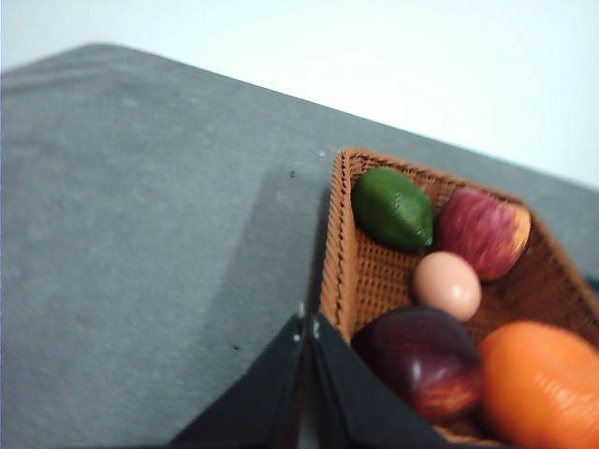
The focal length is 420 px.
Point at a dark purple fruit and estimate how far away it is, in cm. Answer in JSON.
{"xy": [425, 361], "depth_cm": 19.8}
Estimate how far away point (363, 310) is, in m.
0.302
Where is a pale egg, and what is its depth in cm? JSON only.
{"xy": [447, 285], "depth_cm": 29.4}
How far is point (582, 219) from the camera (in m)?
0.616
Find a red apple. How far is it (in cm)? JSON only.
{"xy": [482, 231], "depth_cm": 33.4}
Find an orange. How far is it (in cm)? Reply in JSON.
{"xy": [540, 383], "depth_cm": 21.1}
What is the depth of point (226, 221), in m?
0.363
